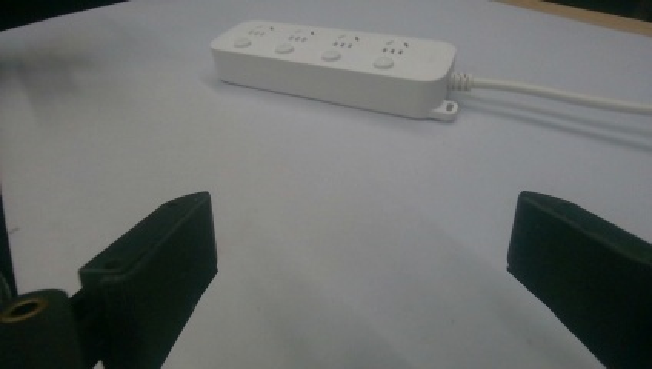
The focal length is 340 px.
Operator: The spot at pixel (234, 343): how much farther than the spot at pixel (628, 259)? Use inches.
Robot: 3.1
Operator: Distance of the spot at pixel (363, 93) from the lens? Use inches.
Robot: 9.7
Operator: In this picture, how far from the camera is the spot at pixel (28, 246)? Use inches.
Robot: 7.2
Operator: Verify: the spot at pixel (566, 19) has smaller depth from the camera than the spot at pixel (223, 192). Answer yes or no.
Robot: No
Operator: What distance separates the spot at pixel (606, 245) from the camera? Use inches.
Robot: 2.6
Operator: How far do you reckon the spot at pixel (223, 192) is from the spot at pixel (234, 343)? Use inches.
Robot: 3.6
Operator: For the log: distance between the spot at pixel (628, 259) and the spot at pixel (28, 246)? Use inches.
Robot: 10.0
